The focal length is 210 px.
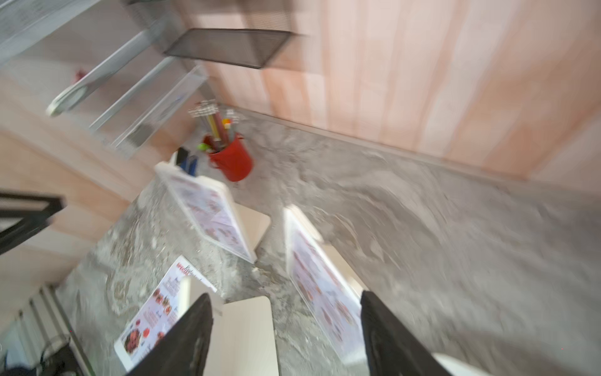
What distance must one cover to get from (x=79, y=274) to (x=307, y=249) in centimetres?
70.1

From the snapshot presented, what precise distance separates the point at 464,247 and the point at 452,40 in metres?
0.326

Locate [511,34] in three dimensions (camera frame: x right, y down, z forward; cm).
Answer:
(30.7, -19.3, 28.9)

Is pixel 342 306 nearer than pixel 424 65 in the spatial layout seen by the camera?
Yes

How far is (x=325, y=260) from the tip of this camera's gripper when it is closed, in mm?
153

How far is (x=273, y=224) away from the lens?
50.4 centimetres

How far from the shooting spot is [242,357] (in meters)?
0.385

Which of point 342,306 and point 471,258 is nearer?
point 342,306

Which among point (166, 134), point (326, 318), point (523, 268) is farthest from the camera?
point (166, 134)

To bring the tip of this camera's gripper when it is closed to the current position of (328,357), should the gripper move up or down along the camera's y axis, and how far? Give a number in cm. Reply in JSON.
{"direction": "down", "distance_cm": 22.0}

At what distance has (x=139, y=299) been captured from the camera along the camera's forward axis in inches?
19.56

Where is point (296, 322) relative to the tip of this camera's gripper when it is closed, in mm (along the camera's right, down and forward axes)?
(15, 188, 295)

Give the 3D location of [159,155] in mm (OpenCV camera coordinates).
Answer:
(-440, -95, 716)

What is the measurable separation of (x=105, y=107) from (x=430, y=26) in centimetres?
70.8

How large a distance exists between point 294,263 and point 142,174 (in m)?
0.620

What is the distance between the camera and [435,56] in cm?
35.4

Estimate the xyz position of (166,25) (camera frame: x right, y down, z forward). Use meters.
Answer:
(-0.299, -0.365, 0.514)

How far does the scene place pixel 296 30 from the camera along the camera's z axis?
45.5 centimetres

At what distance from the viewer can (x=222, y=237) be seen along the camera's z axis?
0.446 m

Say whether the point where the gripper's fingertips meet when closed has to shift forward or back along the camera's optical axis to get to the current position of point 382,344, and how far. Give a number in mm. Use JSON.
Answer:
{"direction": "back", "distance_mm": 19}

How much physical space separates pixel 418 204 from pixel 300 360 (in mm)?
360

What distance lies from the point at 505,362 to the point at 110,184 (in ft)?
3.089

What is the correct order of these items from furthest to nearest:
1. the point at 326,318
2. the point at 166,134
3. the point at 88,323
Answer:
the point at 166,134 → the point at 88,323 → the point at 326,318

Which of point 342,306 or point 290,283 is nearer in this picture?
point 342,306

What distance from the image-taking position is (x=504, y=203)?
40.0 cm

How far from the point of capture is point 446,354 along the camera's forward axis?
12.56 inches

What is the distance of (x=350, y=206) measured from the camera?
476 millimetres
